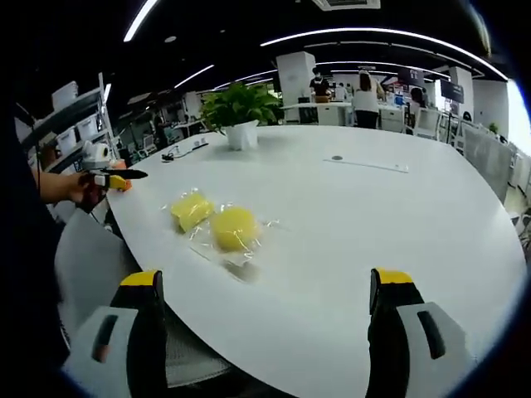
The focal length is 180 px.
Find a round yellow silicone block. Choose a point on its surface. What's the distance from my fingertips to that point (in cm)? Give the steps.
Where the fingertips would meet: at (281, 267), depth ≈ 12.8 cm
Round yellow silicone block: at (235, 227), depth ≈ 28.0 cm
Forward = object depth - fingertip depth = 28.0 - 12.8 = 15.2 cm
Right of the fingertips ≈ -6.3 cm
Down from the fingertips ≈ -0.3 cm
Total distance = sqrt(forward^2 + right^2 + down^2) = sqrt(15.2^2 + (-6.3)^2 + (-0.3)^2) = 16.5 cm
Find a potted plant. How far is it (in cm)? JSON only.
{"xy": [236, 109], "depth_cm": 62.7}
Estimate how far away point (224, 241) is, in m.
0.282
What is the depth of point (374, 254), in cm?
22.6
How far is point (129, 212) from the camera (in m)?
0.486
